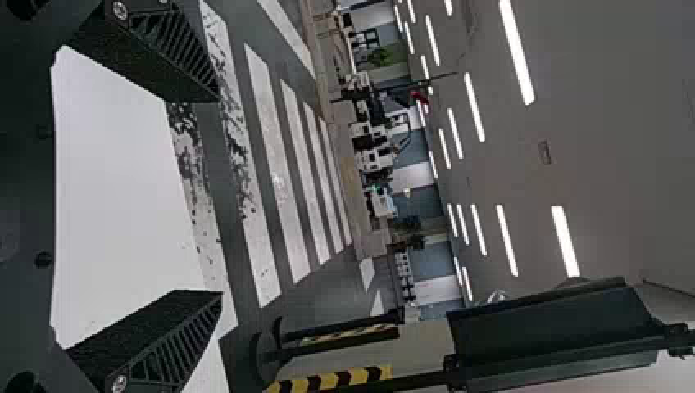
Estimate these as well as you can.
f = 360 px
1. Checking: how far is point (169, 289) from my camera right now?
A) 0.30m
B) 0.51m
B
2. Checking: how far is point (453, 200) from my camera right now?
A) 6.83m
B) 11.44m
B
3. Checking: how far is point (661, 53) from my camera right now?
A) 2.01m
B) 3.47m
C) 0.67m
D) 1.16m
A
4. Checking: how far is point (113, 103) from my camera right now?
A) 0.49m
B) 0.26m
A
